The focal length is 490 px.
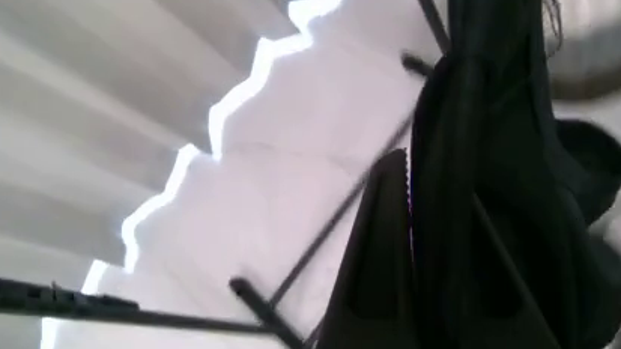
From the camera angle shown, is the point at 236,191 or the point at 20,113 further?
the point at 236,191

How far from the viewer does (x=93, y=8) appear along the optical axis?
1.109m

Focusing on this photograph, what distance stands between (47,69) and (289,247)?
0.662 meters

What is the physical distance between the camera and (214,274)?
132.0cm

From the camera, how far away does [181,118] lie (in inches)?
54.59

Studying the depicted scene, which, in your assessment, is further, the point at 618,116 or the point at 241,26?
the point at 241,26

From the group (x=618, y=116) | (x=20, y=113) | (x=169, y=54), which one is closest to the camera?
(x=618, y=116)

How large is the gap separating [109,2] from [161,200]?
575mm

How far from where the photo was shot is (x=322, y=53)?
1.420 metres

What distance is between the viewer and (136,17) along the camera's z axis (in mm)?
1178

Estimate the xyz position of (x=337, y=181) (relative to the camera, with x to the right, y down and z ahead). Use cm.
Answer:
(7.3, 1.8, 125.6)

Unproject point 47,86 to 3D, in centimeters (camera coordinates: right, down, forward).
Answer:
(-56.2, -19.0, 113.0)

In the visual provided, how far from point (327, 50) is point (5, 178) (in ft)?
2.789

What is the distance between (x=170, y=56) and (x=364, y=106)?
507 millimetres

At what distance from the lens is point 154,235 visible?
144.6 cm

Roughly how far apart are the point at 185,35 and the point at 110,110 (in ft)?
0.851

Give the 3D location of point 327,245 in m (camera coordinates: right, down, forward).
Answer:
(0.044, 0.175, 1.202)

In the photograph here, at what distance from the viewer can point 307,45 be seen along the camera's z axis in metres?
1.452

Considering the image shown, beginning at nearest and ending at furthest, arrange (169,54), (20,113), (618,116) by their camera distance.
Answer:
(618,116)
(20,113)
(169,54)

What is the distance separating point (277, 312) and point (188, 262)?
31.4cm

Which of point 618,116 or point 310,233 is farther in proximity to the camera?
point 310,233

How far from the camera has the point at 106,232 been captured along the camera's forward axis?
1.428 meters

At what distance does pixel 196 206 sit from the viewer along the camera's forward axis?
1.421 metres
